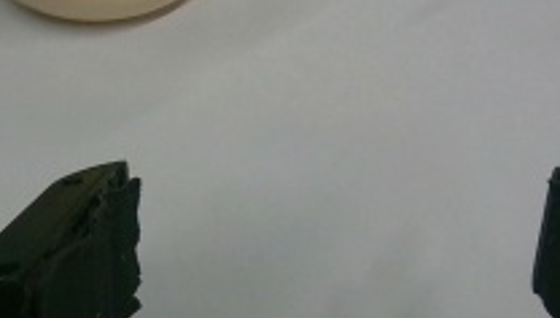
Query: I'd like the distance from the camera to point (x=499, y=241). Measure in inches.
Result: 7.8
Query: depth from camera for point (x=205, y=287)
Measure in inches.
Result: 7.1
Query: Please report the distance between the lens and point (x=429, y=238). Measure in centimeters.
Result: 19.7
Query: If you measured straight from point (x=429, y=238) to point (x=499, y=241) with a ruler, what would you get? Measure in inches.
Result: 1.0
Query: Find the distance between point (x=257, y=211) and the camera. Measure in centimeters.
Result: 19.9
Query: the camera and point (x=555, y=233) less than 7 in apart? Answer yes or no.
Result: Yes.
